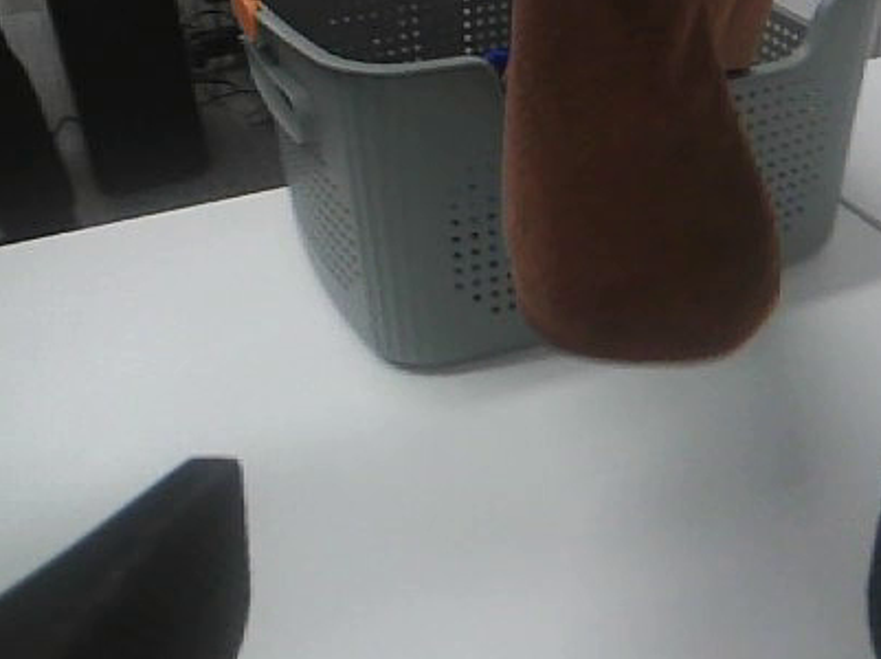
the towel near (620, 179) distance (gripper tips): 19.8 centimetres.
